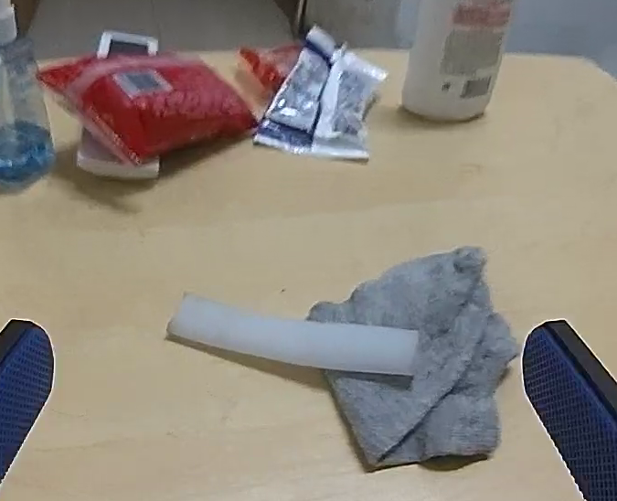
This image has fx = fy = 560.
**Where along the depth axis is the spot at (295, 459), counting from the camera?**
Somewhere near 0.21m.

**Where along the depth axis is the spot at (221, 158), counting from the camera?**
Somewhere near 0.35m.

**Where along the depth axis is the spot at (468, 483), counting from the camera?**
Somewhere near 0.21m.

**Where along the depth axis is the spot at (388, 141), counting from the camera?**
Somewhere near 0.39m.

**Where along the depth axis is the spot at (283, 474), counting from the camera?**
Somewhere near 0.21m.

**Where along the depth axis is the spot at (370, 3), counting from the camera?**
Somewhere near 1.74m.

